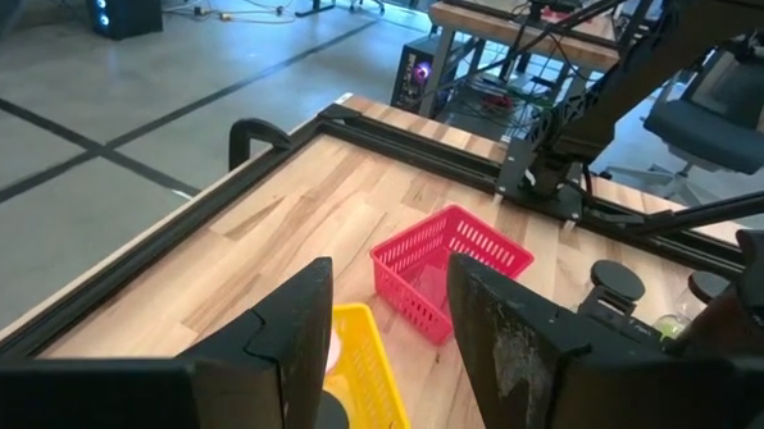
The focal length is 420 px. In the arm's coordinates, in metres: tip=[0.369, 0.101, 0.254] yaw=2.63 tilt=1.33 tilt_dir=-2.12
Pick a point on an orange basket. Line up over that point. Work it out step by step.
Orange basket: at (360, 384)
Where the gripper would land: below the image
Offset right in the image ≈ 0.029 m
Offset up in the image ≈ 0.125 m
Image right, in the arm's axes = (cos(yaw), sin(yaw)) = (cos(2.63), sin(2.63)) = (-0.872, 0.490)
Image up, in the arm's axes = (-sin(yaw), cos(yaw)) = (-0.490, -0.872)
Move = offset right × image right + offset up × image up = 0.029 × (-0.872, 0.490) + 0.125 × (-0.490, -0.872) = (-0.087, -0.095) m
Goal = tip + move = (0.369, 0.101) + (-0.087, -0.095) = (0.282, 0.006) m
Length of the move = √((-0.087)² + (-0.095)²) = 0.129 m
Already lined up (within 0.02 m)? 0.129 ≥ 0.02, so no
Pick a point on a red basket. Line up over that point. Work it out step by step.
Red basket: at (409, 258)
Where the gripper would land: below the image
Offset right in the image ≈ 0.083 m
Offset up in the image ≈ 0.281 m
Image right, in the arm's axes = (cos(yaw), sin(yaw)) = (cos(2.63), sin(2.63)) = (-0.872, 0.490)
Image up, in the arm's axes = (-sin(yaw), cos(yaw)) = (-0.490, -0.872)
Move = offset right × image right + offset up × image up = 0.083 × (-0.872, 0.490) + 0.281 × (-0.490, -0.872) = (-0.210, -0.204) m
Goal = tip + move = (0.369, 0.101) + (-0.210, -0.204) = (0.159, -0.103) m
Length of the move = √((-0.210)² + (-0.204)²) = 0.293 m
Already lined up (within 0.02 m)? 0.293 ≥ 0.02, so no
